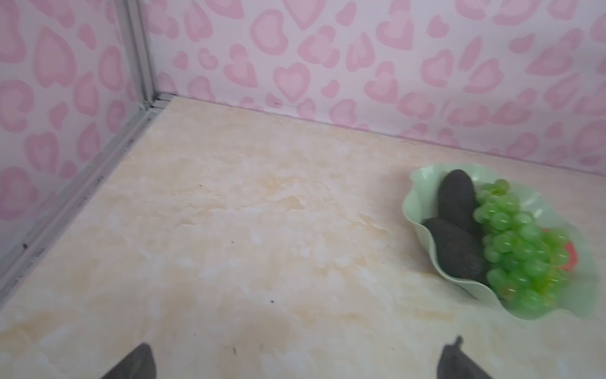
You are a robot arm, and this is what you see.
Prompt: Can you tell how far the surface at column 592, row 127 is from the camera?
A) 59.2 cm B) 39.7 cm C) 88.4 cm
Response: A) 59.2 cm

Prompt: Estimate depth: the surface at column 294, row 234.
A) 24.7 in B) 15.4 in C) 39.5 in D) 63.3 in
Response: B) 15.4 in

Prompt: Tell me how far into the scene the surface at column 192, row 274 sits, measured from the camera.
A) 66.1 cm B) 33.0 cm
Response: B) 33.0 cm

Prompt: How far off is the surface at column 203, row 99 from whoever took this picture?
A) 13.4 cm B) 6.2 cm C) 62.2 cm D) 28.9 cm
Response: C) 62.2 cm

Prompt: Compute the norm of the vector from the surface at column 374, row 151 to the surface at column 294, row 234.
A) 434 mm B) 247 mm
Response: B) 247 mm

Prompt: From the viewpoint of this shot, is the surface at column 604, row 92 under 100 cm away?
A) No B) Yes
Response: B) Yes

